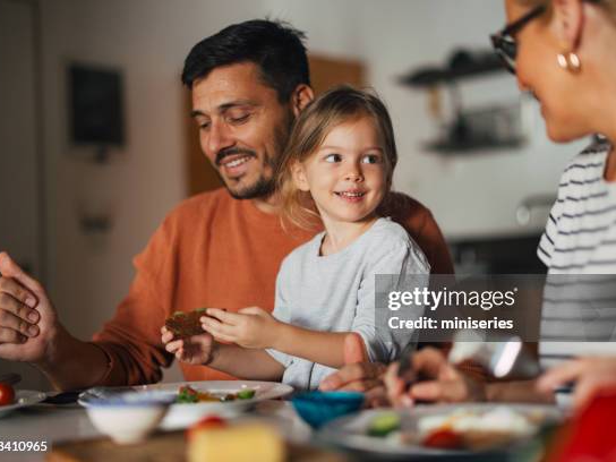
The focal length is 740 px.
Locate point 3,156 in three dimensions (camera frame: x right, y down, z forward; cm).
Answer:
(-136, -33, 332)

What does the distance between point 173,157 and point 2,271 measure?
8.49 ft

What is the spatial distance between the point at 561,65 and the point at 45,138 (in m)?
2.98

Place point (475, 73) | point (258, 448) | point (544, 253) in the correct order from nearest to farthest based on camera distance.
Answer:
point (258, 448)
point (544, 253)
point (475, 73)

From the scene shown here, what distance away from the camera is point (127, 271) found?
3699 mm

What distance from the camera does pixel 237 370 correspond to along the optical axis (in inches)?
56.0

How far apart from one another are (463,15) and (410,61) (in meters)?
0.47

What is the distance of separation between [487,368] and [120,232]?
2.91 meters

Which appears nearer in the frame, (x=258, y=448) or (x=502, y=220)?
(x=258, y=448)

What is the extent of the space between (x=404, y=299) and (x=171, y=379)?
7.82 ft

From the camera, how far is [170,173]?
12.6 ft

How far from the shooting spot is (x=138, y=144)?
3746 millimetres

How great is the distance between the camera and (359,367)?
1.06m

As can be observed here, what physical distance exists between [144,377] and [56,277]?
6.37ft

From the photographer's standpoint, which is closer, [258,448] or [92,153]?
[258,448]

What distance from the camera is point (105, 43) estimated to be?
3633 mm

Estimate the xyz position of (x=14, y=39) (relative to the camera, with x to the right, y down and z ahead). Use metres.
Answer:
(-1.34, -0.87, 3.38)

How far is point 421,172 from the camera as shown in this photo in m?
5.30

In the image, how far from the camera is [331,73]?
187 inches

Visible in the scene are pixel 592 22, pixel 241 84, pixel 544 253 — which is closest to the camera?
pixel 592 22

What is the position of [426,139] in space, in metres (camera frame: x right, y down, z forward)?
(0.84, -0.65, 5.28)

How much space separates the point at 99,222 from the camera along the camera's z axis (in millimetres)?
3577

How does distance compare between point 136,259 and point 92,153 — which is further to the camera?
point 92,153
